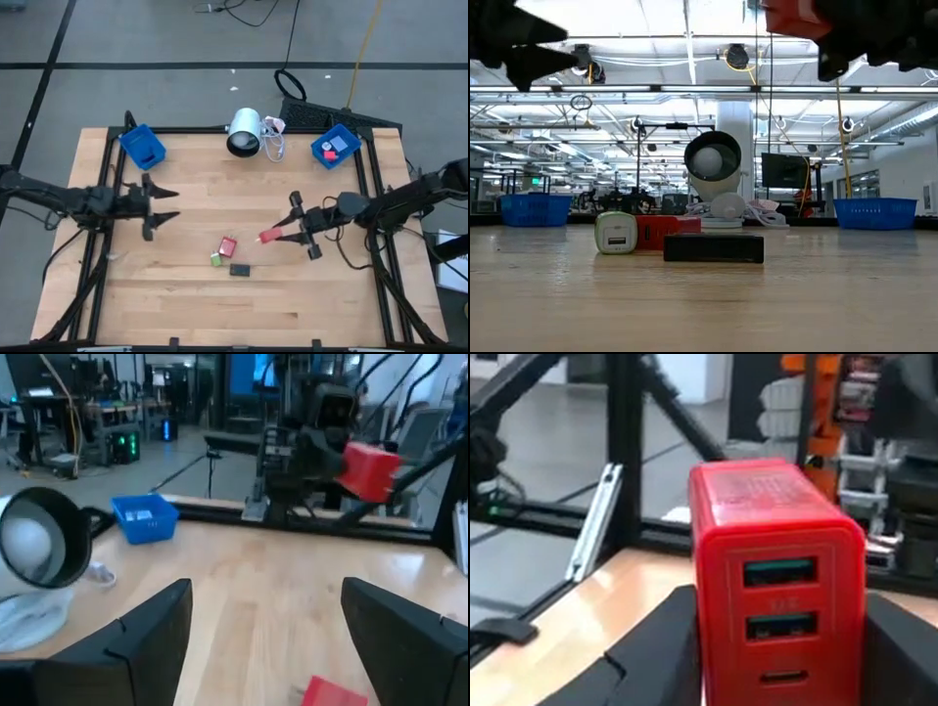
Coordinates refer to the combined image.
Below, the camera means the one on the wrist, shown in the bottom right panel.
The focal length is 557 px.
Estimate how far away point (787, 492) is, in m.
0.101
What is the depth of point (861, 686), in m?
0.094
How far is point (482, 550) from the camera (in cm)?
281.6
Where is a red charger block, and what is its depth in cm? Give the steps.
Location: (776, 609)
Edges: (699, 618), (865, 607)
Apparent size = √((865 - 699)² + (618 - 607)²) = 166 px
Real size ≈ 2.7 cm
Distance from the camera = focal length × real size / apparent size = 557 × 2.7 / 166 = 9.1 cm
